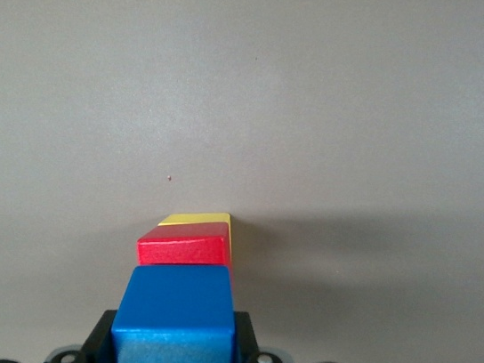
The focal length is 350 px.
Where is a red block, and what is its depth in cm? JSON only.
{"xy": [180, 244], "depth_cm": 18.2}
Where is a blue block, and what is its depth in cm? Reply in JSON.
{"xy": [174, 320], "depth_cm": 13.7}
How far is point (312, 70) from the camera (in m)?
0.261
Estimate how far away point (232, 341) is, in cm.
13.2
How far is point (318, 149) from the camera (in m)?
0.268
